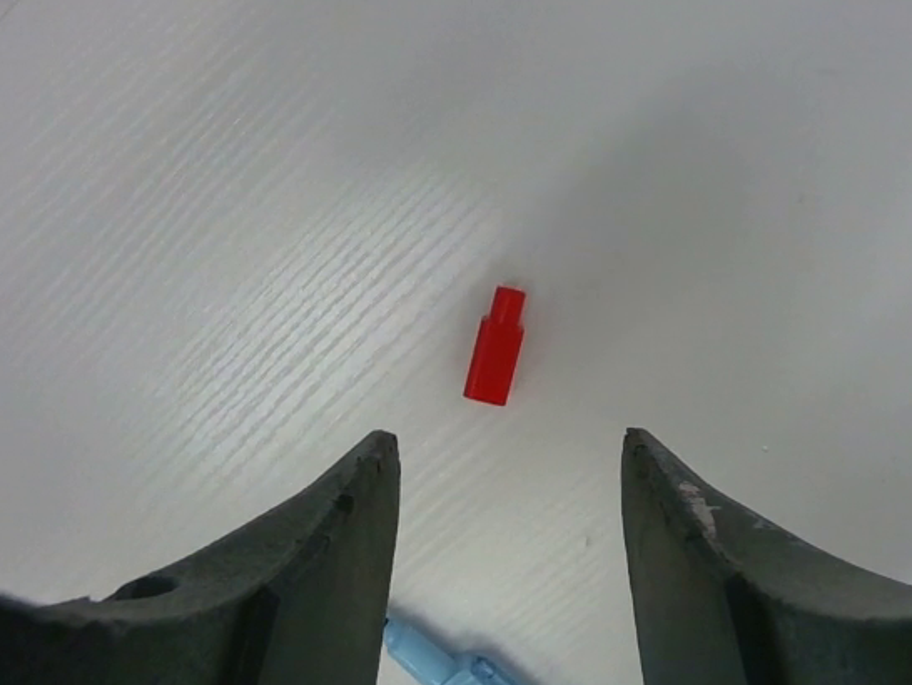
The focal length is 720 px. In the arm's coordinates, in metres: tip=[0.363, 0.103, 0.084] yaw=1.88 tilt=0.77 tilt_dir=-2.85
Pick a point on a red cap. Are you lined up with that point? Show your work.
Red cap: at (500, 328)
Going straight down, the gripper lands at: (509, 393)
Offset right in the image ~ -0.003 m
Offset up in the image ~ 0.020 m
Image right, in the arm's axes = (cos(yaw), sin(yaw)) = (cos(1.88), sin(1.88)) = (-0.304, 0.953)
Image up, in the arm's axes = (-sin(yaw), cos(yaw)) = (-0.953, -0.304)
Move = offset right * image right + offset up * image up = -0.003 * (-0.304, 0.953) + 0.020 * (-0.953, -0.304) = (-0.018, -0.009) m
Target = tip + move = (0.363, 0.103) + (-0.018, -0.009) = (0.345, 0.094) m
Distance to move = sqrt((-0.018)**2 + (-0.009)**2) = 0.02012 m
Lined up (within 0.02 m)? 0.02012 >= 0.02, so no
